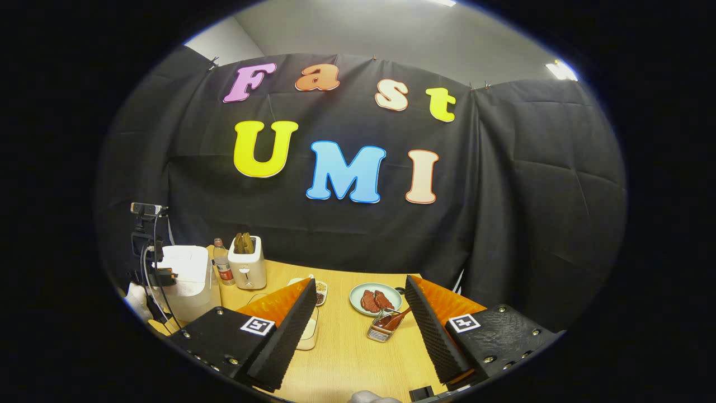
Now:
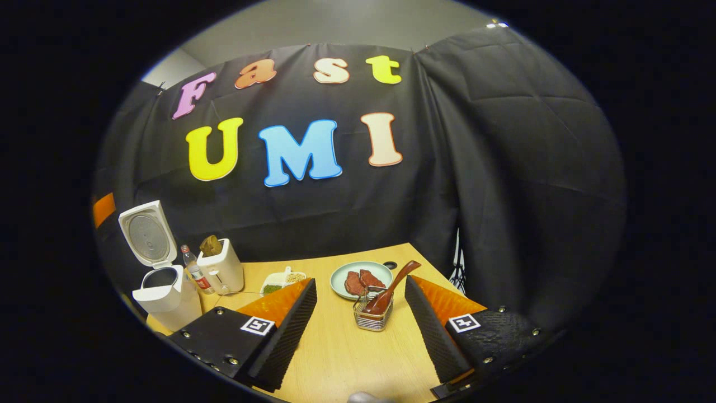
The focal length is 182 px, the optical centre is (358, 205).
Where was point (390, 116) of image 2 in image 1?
[435, 156]
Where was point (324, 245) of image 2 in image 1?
[344, 261]
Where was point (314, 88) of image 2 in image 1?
[372, 110]
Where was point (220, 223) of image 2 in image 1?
[252, 218]
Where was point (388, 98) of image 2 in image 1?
[437, 136]
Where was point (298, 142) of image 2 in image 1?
[347, 163]
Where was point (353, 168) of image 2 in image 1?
[390, 199]
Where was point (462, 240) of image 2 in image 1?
[464, 280]
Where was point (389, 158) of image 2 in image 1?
[424, 197]
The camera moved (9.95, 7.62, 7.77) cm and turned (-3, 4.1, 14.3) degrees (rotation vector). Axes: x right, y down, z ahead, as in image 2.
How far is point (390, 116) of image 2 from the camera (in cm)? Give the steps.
In image 1: (435, 156)
Lens distortion: too large to triangulate
Depth by eye ~ 81.0 cm
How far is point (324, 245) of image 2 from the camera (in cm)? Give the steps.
In image 1: (344, 261)
Lens distortion: too large to triangulate
Depth by eye ~ 80.7 cm
